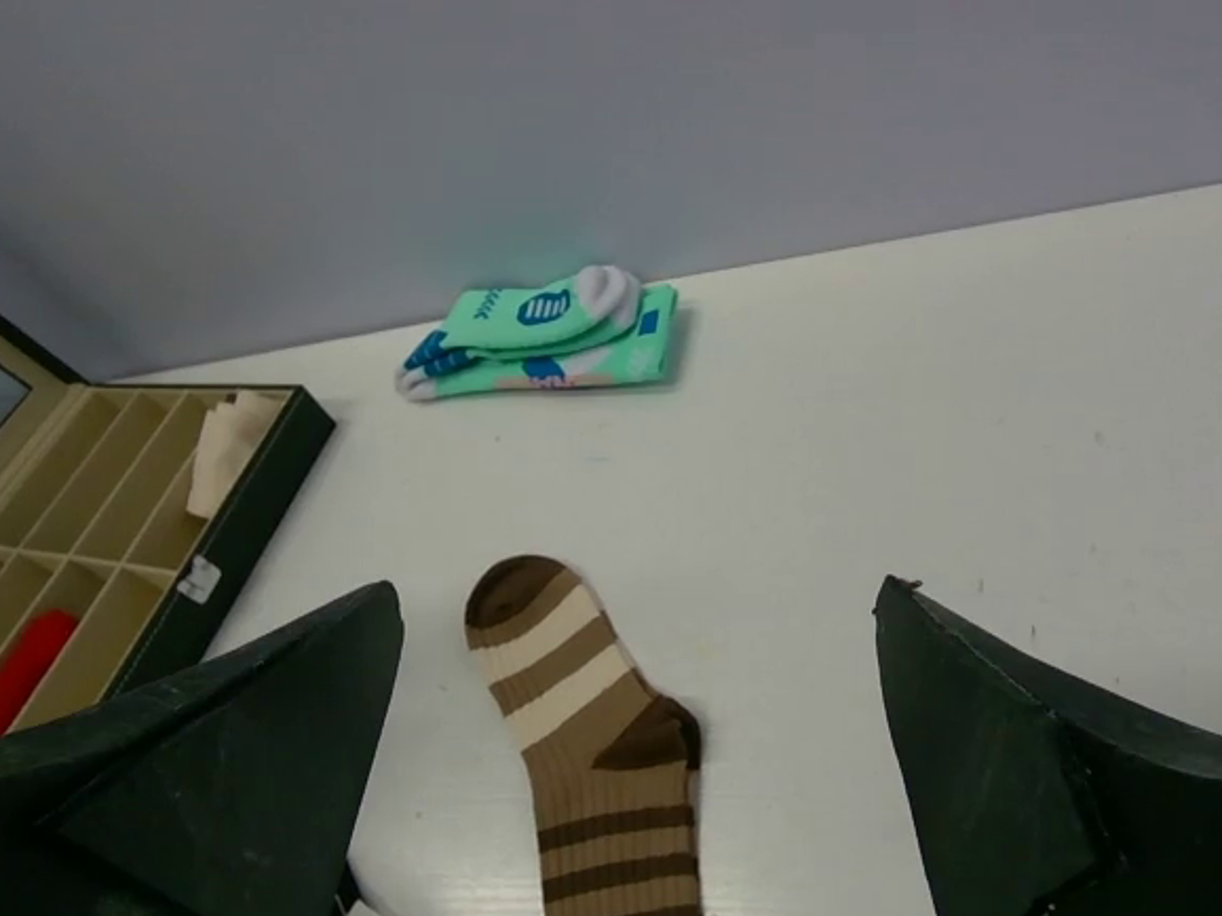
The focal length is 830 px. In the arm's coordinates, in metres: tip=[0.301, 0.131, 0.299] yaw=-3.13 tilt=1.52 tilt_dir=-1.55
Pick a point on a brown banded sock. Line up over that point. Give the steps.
Brown banded sock: at (611, 748)
Spot straight below the gripper: (848, 914)
Gap right in the picture: about -0.114 m
Gap up in the picture: about 0.085 m
Picture right, in the arm's axes = (cos(yaw), sin(yaw)) = (cos(-3.13), sin(-3.13)) = (-1.000, -0.012)
Picture up, in the arm's axes = (-sin(yaw), cos(yaw)) = (0.012, -1.000)
Move = gap right * picture right + gap up * picture up = -0.114 * (-1.000, -0.012) + 0.085 * (0.012, -1.000) = (0.115, -0.084) m
Goal = tip + move = (0.301, 0.131) + (0.115, -0.084) = (0.416, 0.047) m
Length of the move = sqrt(0.115^2 + (-0.084)^2) = 0.142 m
Lined up to begin with (within 0.02 m)? 0.142 >= 0.02, so no
